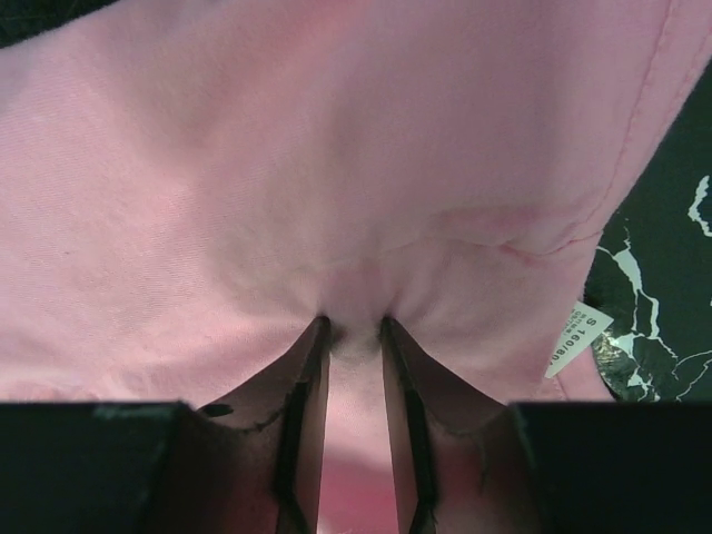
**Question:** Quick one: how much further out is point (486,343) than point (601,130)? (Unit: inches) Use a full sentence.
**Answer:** The depth offset of point (486,343) relative to point (601,130) is 1.5 inches.

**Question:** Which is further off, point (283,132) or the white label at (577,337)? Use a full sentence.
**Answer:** Seen from the camera, of point (283,132) and the white label at (577,337) the further one is the white label at (577,337).

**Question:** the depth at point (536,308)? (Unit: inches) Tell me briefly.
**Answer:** Point (536,308) is at a depth of 5.5 inches.

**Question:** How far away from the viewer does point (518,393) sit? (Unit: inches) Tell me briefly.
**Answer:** The camera's distance to point (518,393) comes out to 6.3 inches.

